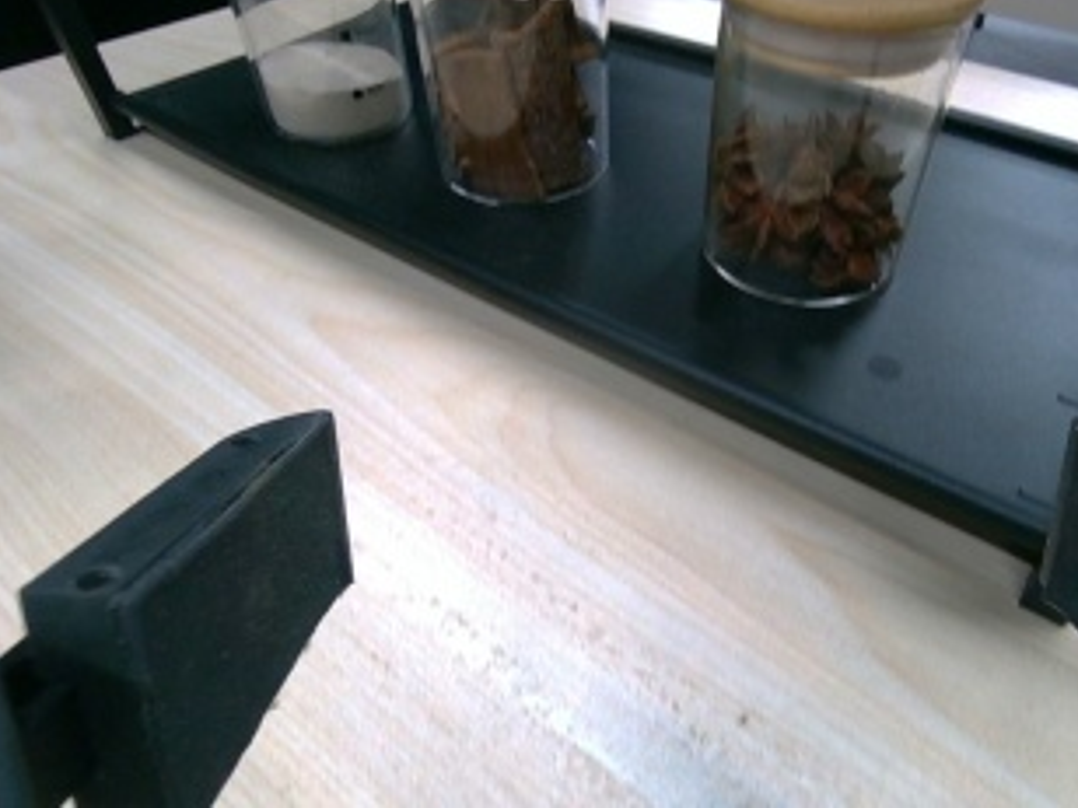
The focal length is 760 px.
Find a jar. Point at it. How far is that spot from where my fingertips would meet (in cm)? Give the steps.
Where the fingertips would meet: pixel (681, 433), depth ≈ 11.2 cm
Jar: pixel (841, 36), depth ≈ 17.6 cm
Forward = object depth - fingertip depth = 17.6 - 11.2 = 6.4 cm
Right of the fingertips ≈ 4.2 cm
Down from the fingertips ≈ -8.8 cm
Straight-line distance = sqrt(forward^2 + right^2 + down^2) = sqrt(6.4^2 + 4.2^2 + (-8.8)^2) = 11.7 cm
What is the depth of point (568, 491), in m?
0.192
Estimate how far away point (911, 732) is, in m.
0.150
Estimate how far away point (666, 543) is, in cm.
18.1
